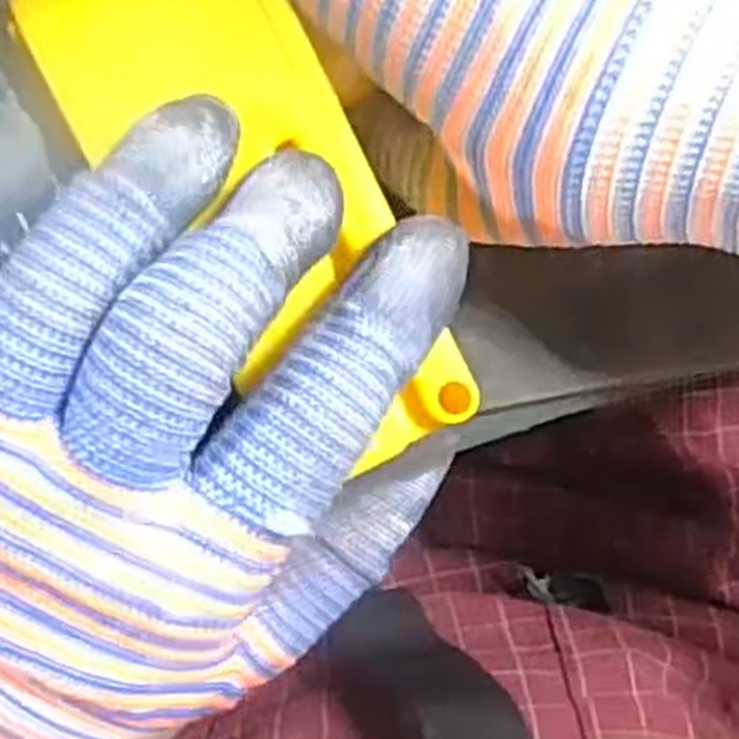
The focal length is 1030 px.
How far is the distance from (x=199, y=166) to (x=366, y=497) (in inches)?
2.88

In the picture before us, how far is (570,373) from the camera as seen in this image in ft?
0.835

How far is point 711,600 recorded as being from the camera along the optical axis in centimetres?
36.2

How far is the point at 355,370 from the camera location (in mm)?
178

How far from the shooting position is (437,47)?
0.185 metres

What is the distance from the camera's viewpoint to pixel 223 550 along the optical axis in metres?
0.177

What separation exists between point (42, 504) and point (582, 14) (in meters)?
0.125

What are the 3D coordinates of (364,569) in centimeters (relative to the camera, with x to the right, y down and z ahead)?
(-0.1, 4.2, 21.4)

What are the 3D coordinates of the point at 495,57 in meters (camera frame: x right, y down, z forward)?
(0.022, -0.055, 0.184)

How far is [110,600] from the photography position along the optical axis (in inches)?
7.01

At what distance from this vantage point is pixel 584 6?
18.0 cm

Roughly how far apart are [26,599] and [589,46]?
13.9 centimetres

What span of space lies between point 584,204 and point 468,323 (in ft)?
0.196

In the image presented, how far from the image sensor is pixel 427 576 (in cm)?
37.7

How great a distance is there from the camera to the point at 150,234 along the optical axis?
6.96 inches

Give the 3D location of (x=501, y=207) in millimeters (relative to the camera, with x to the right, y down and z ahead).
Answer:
(27, -32, 208)

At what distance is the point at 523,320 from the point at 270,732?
15.1 centimetres

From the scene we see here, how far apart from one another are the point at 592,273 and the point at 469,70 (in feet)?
0.257
